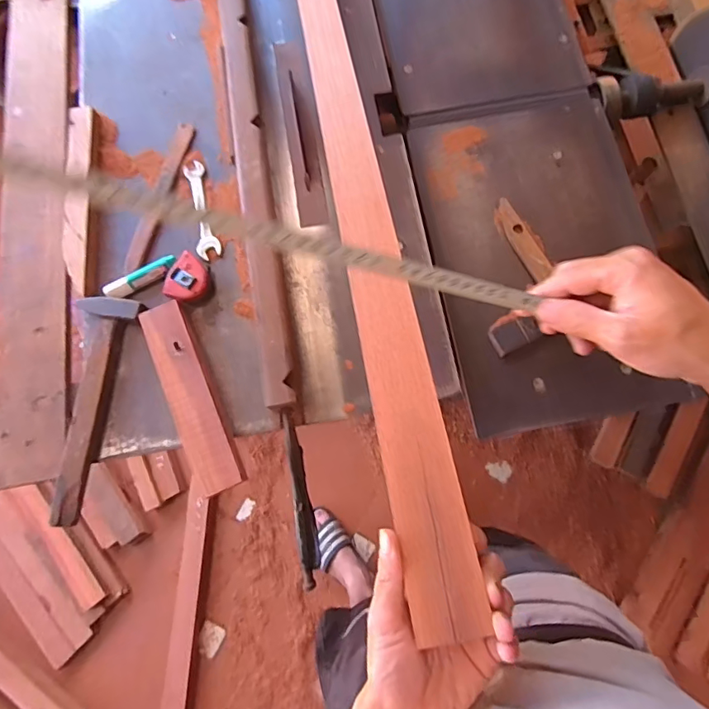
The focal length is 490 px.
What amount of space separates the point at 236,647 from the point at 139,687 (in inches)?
10.32

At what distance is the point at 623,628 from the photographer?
485 millimetres

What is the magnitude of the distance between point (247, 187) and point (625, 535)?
4.201ft

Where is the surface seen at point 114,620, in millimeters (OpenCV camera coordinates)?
(-601, 655, 1345)

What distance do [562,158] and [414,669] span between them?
0.701 meters

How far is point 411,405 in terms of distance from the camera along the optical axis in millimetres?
404

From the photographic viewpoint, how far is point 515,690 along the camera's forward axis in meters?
0.380

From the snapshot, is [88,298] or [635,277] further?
[88,298]

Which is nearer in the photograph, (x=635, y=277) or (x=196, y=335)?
(x=635, y=277)

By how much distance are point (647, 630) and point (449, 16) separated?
57.92 inches

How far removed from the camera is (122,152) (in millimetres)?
745

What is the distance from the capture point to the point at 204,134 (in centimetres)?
74.8

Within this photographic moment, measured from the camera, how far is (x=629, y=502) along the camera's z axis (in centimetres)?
133.8

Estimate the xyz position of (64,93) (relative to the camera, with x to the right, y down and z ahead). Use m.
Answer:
(-0.473, -0.429, 0.771)

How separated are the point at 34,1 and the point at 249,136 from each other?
524 mm

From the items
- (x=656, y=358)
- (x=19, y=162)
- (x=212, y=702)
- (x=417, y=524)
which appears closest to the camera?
(x=656, y=358)

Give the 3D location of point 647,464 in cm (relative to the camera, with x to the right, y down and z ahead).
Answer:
(76.6, 27.8, 131.5)

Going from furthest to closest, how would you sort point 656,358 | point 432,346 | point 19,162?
point 19,162, point 432,346, point 656,358

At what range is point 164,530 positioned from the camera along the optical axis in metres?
1.384

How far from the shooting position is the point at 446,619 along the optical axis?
0.346 meters

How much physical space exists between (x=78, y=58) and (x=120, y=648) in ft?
4.428

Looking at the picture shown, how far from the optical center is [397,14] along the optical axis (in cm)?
78.5

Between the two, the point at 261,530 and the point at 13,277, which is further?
the point at 261,530
